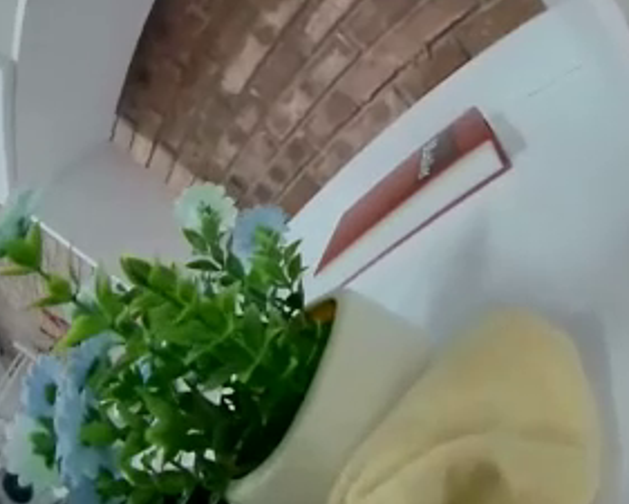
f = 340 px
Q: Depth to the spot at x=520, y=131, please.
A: roughly 0.340m
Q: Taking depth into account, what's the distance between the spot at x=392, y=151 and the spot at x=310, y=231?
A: roughly 0.236m
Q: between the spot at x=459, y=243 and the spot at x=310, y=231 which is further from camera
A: the spot at x=310, y=231
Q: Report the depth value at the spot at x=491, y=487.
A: roughly 0.078m
